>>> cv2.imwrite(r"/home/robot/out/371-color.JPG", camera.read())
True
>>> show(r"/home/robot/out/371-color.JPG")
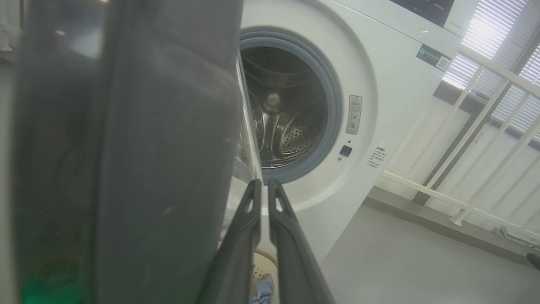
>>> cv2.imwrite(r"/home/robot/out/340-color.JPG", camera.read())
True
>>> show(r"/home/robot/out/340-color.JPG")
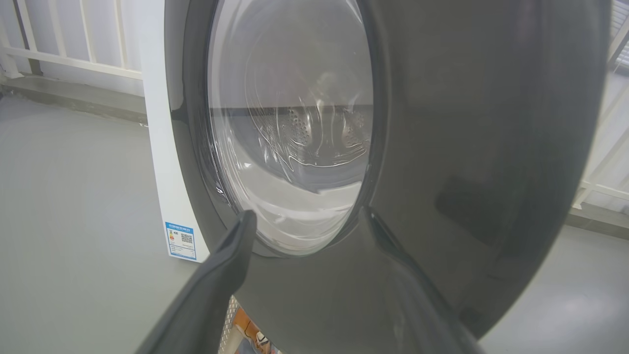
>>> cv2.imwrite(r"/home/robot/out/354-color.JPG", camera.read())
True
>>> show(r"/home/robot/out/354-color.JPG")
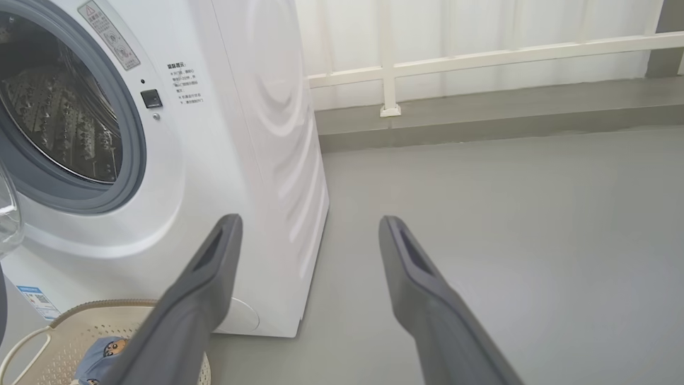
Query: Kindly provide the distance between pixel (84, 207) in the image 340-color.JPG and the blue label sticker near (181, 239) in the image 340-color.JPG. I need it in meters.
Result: 0.396
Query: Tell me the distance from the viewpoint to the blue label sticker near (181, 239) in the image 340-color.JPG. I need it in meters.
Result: 0.563
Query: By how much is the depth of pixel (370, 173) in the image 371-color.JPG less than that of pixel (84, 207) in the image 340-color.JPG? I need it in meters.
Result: 0.224
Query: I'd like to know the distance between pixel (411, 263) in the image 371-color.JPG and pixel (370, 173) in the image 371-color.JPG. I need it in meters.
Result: 0.820
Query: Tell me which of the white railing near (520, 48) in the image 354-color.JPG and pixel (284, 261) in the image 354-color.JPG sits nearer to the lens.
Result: pixel (284, 261) in the image 354-color.JPG
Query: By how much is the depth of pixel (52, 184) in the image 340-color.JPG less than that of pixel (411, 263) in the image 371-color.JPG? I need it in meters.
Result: 0.241
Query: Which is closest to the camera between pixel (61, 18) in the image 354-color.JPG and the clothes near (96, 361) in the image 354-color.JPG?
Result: pixel (61, 18) in the image 354-color.JPG
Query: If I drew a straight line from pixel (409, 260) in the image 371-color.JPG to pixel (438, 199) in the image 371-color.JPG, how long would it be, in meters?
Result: 0.865
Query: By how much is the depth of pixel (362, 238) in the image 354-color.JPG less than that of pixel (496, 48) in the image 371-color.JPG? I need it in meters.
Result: 0.293
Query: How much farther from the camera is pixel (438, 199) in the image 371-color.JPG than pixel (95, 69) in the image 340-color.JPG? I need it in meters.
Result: 0.439
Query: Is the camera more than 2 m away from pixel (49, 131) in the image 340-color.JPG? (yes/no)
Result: no
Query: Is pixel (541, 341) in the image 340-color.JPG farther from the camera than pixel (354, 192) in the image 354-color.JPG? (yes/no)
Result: no
